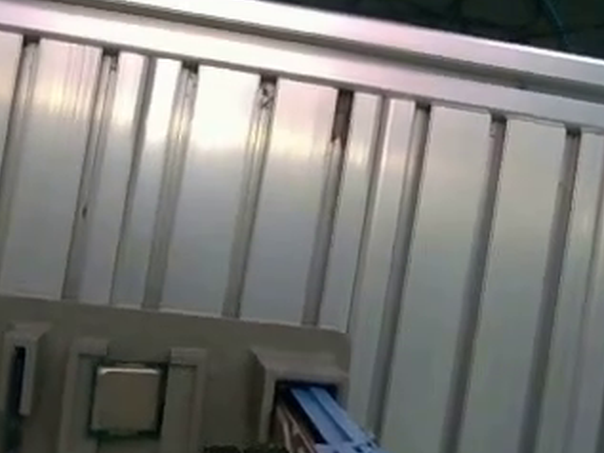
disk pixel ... Disk not found.
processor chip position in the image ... (126, 398)
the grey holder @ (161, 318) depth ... 363 millimetres.
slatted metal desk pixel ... (503, 295)
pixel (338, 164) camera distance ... 393 millimetres.
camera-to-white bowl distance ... White bowl not visible.
